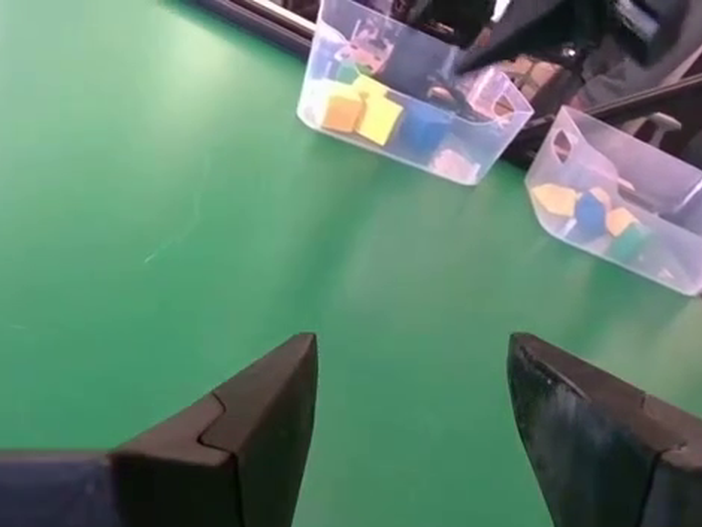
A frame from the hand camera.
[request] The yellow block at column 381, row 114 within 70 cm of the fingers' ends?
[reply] yes
